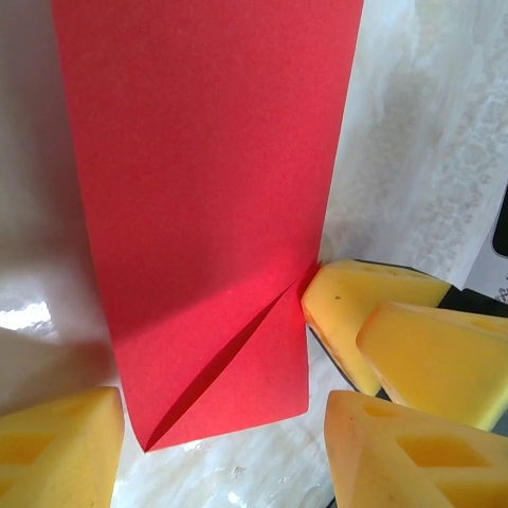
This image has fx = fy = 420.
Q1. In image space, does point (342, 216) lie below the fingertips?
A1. No

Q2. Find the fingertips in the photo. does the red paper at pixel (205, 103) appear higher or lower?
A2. Higher

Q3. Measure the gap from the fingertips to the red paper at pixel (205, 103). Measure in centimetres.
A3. Approximately 6.7 centimeters

